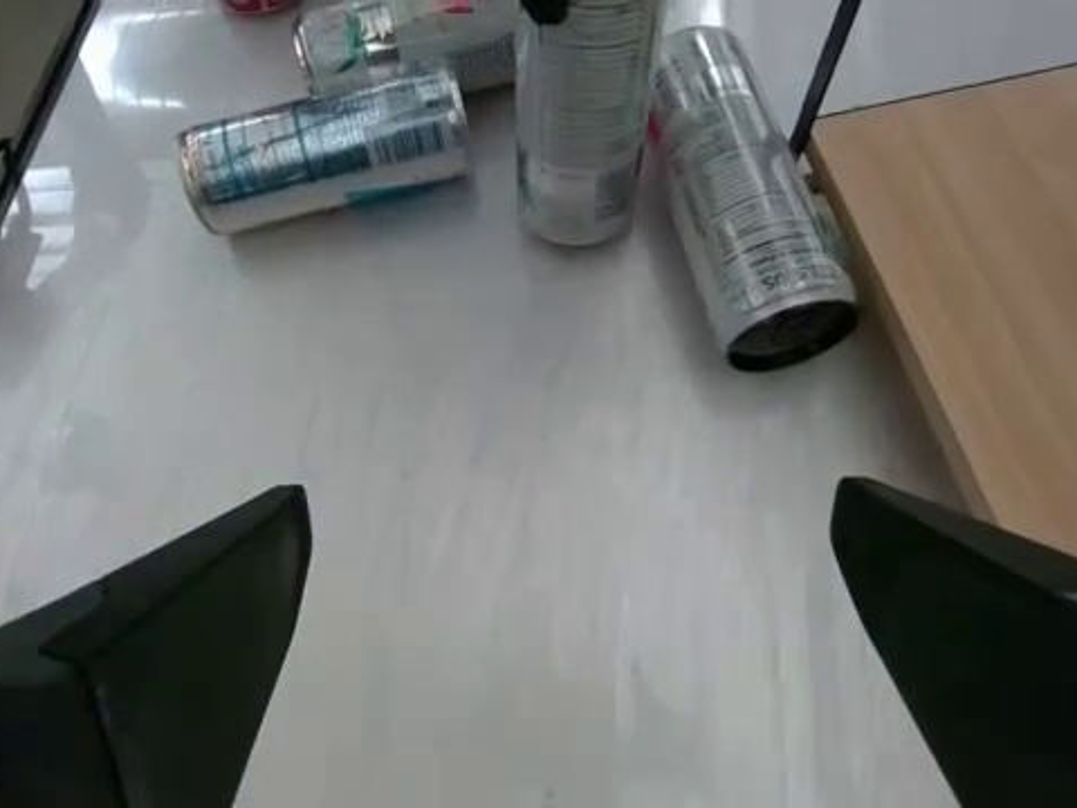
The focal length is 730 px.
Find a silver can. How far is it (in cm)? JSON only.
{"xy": [586, 41], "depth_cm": 26.1}
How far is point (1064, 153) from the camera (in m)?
0.305
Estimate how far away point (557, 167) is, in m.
0.311
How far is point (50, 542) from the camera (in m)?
0.324
